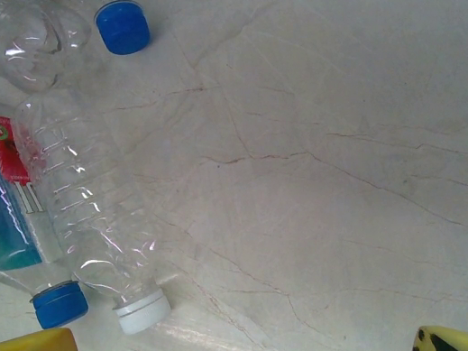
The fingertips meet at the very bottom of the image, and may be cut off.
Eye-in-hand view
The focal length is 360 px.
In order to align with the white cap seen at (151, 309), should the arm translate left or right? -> Left.
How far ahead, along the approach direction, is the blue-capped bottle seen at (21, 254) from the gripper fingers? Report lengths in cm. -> 11.7 cm.
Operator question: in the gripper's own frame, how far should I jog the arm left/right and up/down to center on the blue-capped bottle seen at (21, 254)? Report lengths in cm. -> Left by 13.8 cm / down by 4.8 cm.
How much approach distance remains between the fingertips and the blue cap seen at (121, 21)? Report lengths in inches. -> 7.0 in.
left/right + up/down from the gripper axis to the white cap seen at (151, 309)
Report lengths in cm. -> Left by 5.5 cm / down by 7.6 cm.
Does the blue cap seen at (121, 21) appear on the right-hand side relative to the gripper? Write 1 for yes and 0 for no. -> 0
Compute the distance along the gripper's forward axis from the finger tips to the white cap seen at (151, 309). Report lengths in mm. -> 99 mm.
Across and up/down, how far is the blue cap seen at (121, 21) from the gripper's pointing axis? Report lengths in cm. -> Left by 7.4 cm / up by 8.2 cm.
